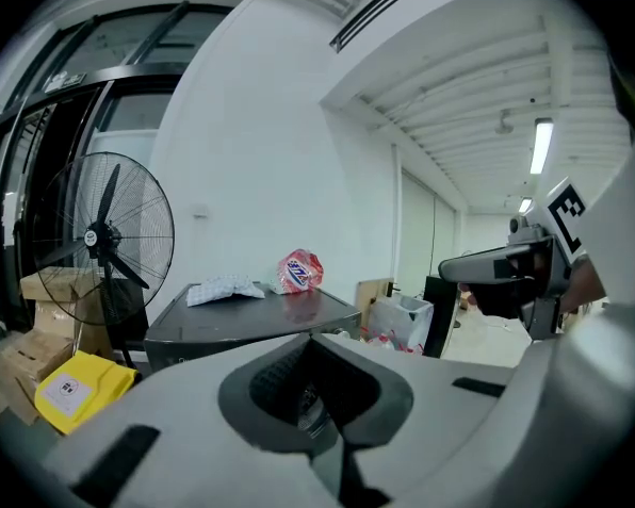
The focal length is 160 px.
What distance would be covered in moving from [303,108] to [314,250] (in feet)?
4.123

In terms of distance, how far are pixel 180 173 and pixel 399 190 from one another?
7.175 ft

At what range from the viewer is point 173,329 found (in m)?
0.273

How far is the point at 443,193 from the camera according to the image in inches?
118.82

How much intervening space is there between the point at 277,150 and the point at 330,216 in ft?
2.207

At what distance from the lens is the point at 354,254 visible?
1524 mm

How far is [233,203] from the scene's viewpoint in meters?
0.936

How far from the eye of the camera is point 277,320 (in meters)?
0.413

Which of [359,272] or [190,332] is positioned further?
[359,272]

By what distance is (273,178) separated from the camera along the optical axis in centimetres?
105.5

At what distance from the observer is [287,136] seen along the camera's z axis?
1.068m

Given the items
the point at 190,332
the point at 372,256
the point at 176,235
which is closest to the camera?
the point at 190,332

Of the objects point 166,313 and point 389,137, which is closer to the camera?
point 166,313

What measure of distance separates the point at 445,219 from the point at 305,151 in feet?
13.085

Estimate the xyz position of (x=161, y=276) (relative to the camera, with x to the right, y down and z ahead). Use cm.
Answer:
(-74.3, 10.7, 57.0)

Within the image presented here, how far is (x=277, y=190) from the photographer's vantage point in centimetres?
108.2

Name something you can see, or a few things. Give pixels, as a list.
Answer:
- standing fan [100,240]

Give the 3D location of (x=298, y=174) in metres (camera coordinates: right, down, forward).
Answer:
(-0.139, -0.616, 1.154)
